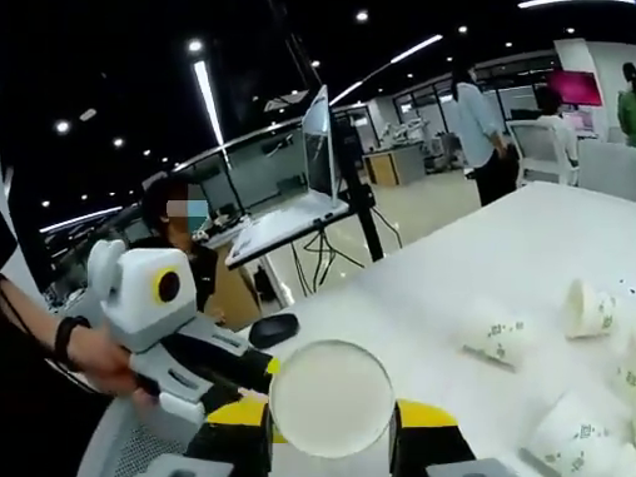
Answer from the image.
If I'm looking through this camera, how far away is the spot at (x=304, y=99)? 526 cm
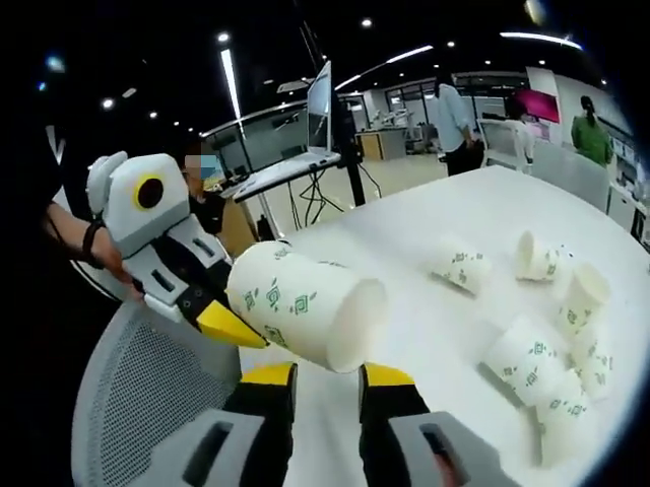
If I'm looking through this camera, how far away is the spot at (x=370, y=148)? 428 cm
